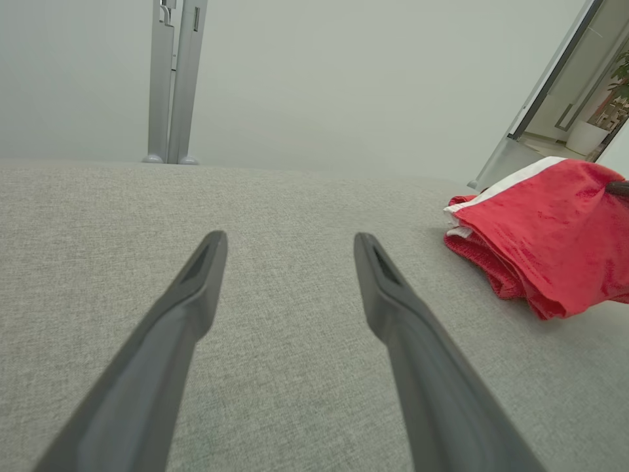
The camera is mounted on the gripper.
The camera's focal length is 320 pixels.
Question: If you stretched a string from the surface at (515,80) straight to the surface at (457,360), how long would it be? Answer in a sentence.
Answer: The straight-line distance between the surface at (515,80) and the surface at (457,360) is 111.4 centimeters.

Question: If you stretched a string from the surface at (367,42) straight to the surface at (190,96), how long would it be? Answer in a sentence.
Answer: The straight-line distance between the surface at (367,42) and the surface at (190,96) is 37.5 centimeters.

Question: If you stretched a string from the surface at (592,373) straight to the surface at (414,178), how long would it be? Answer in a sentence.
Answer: The straight-line distance between the surface at (592,373) and the surface at (414,178) is 35.1 centimeters.

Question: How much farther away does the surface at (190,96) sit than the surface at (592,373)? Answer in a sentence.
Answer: The additional distance from the camera to the surface at (190,96), beyond the surface at (592,373), is 28.1 centimeters.

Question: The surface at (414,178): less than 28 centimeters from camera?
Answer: no

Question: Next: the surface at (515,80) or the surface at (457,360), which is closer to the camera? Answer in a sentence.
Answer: Of the two, the surface at (515,80) and the surface at (457,360), the one nearest the camera is the surface at (457,360).

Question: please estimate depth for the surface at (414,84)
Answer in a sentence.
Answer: As far as I can tell, the surface at (414,84) is 77.0 centimeters from the camera.

